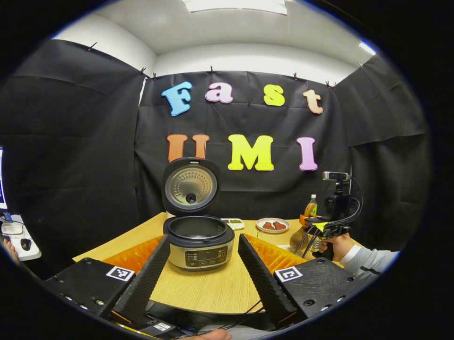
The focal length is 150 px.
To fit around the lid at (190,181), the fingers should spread 8 inches.
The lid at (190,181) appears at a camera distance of 21 inches.
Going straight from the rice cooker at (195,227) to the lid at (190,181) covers 7 inches.
